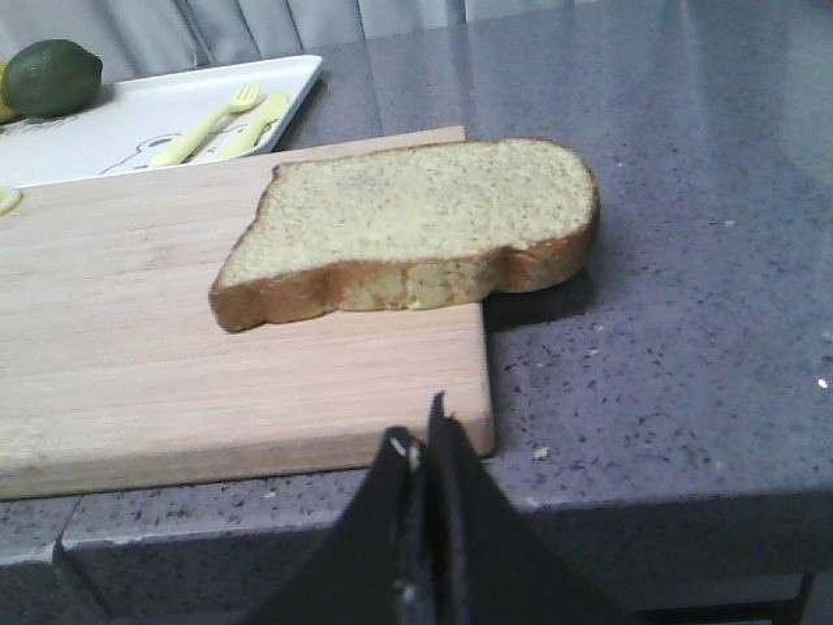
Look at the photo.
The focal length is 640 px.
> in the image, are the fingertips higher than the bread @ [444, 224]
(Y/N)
N
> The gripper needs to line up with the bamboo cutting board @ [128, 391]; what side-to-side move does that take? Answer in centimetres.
9.8 cm to the left
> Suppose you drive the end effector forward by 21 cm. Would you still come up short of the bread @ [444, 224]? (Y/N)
N
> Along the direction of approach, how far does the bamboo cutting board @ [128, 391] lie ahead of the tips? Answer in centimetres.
approx. 9.1 cm
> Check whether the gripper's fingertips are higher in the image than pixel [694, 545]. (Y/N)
Y
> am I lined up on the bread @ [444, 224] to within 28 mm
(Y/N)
Y
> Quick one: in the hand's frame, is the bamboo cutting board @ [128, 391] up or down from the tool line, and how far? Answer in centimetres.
3.4 cm down
